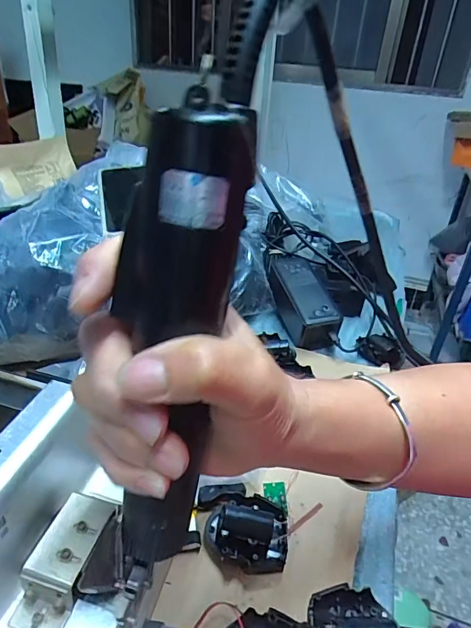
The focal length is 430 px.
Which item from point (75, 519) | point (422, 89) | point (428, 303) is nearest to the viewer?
point (75, 519)

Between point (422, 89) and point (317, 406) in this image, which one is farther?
point (422, 89)

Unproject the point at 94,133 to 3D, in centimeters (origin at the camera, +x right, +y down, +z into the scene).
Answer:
(-66.9, -85.5, 203.2)

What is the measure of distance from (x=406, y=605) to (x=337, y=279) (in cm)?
79.5

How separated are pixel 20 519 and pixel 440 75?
181.5 cm

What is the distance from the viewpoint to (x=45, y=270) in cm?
40.9

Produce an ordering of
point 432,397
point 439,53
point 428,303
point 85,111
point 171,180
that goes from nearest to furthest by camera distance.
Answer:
point 171,180 < point 432,397 < point 439,53 < point 428,303 < point 85,111

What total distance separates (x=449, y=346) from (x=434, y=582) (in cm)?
79.8

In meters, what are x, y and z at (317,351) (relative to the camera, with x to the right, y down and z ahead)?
(0.102, 0.046, 0.534)

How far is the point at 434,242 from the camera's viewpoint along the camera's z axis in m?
1.788

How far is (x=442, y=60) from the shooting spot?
4.725ft

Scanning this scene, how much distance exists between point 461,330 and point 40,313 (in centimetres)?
141.5

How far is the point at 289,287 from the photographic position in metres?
0.555

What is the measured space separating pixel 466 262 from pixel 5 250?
1430mm

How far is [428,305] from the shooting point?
1.915 metres

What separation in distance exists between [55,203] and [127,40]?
6.943ft

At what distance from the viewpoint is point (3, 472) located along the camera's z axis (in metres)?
0.194

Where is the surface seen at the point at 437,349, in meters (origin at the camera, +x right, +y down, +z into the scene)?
(0.730, 0.127, 1.553)

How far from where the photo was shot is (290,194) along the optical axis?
0.789m

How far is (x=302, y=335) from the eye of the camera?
52.3 centimetres

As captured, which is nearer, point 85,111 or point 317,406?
point 317,406

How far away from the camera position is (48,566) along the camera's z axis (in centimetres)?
20.1

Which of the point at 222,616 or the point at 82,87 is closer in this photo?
the point at 222,616
